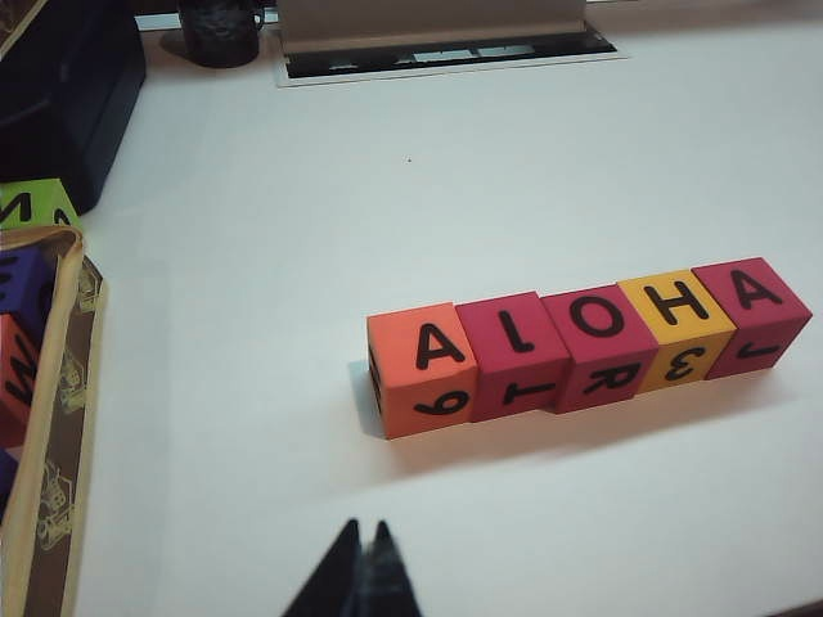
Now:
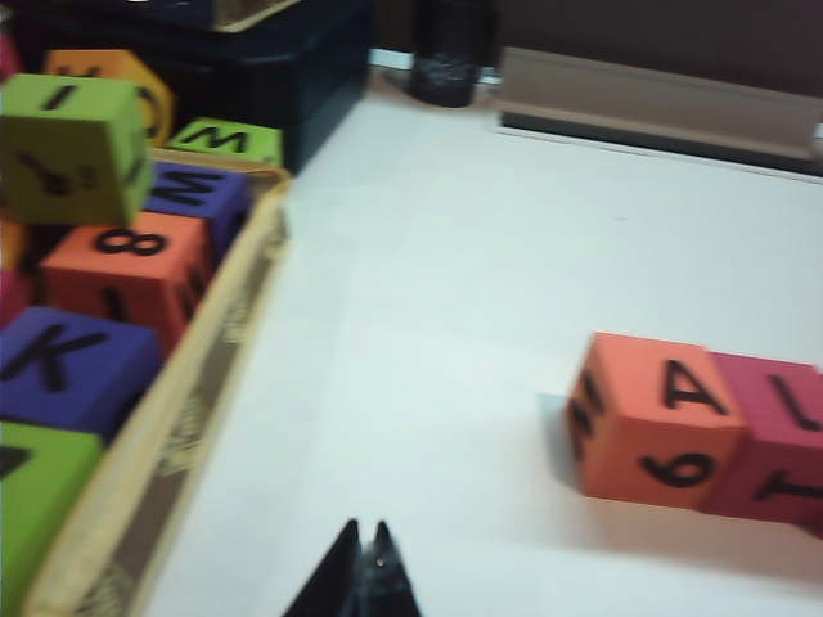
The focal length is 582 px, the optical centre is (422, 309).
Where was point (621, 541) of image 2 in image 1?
[417, 465]
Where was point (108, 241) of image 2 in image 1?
out of view
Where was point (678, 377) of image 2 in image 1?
[431, 337]
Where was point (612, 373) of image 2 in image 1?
[379, 352]
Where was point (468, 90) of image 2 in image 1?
[250, 42]
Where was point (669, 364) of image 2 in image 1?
[423, 328]
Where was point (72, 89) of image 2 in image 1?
out of view
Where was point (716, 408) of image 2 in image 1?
[456, 357]
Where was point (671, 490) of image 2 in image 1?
[446, 416]
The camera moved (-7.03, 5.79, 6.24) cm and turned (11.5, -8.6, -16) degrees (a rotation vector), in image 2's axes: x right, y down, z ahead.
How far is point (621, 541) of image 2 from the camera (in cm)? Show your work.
Same point in image 1: (417, 465)
Lens distortion: small
Corrected for the turn = (417, 465) rotated by (-11.5, 8.6, 16) degrees = (443, 603)
Parallax in x = 443 - 621 = -178 px
Pixels from centre = 443 - 422 = 21 px
Depth = (focal length * move right - pixels from centre * move ahead) / parallax = (582 * (-7.03) - 21 * 6.24) / (-178) = (-4091.46 - 131.04) / (-178) = -4222.5 / (-178) = 23.7 cm
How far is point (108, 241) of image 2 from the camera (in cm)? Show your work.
Same point in image 1: out of view, so can't triangulate
Estimated depth: about 26.3 cm
